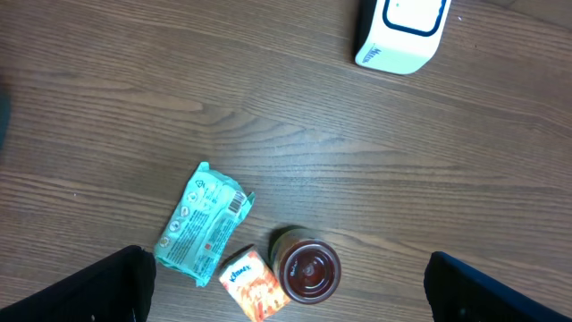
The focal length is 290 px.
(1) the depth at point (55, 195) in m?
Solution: 0.324
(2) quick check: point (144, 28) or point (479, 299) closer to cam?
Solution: point (479, 299)
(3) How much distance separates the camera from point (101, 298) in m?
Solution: 0.073
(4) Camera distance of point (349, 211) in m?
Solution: 0.381
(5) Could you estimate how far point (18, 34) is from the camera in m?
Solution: 0.326
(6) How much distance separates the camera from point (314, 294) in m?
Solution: 0.283
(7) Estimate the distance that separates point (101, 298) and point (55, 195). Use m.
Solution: 0.330
